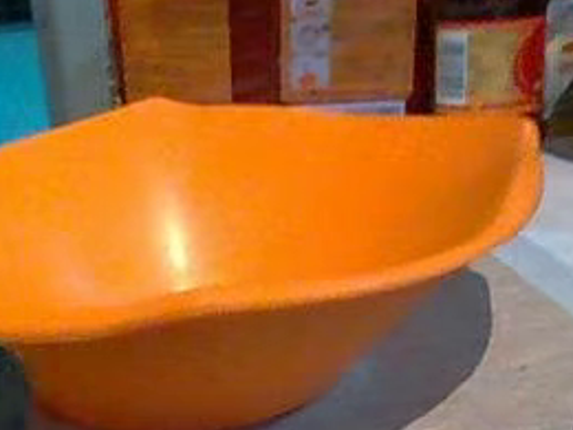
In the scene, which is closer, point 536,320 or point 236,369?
point 236,369

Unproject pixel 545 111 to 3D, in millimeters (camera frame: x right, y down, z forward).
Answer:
(128, -50, 459)

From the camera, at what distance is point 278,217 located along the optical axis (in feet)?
0.994

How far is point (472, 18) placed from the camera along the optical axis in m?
0.433

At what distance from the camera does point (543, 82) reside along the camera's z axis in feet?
1.486

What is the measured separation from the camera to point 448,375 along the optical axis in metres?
0.238

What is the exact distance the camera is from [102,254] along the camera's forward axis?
293 mm

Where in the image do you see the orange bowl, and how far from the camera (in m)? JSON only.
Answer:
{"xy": [170, 259], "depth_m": 0.300}

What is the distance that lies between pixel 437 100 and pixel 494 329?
212mm

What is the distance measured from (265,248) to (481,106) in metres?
0.185

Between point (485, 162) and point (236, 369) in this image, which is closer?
point (236, 369)

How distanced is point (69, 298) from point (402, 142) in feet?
0.379

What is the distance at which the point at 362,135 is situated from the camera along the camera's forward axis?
0.993ft

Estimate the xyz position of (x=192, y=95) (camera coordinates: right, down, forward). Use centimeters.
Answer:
(-4.9, -6.1, 48.1)

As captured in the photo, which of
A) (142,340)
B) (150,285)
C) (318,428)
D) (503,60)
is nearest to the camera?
(142,340)

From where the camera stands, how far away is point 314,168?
12.04 inches

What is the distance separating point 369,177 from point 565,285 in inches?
2.88

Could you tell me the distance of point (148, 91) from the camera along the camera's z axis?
18.94 inches
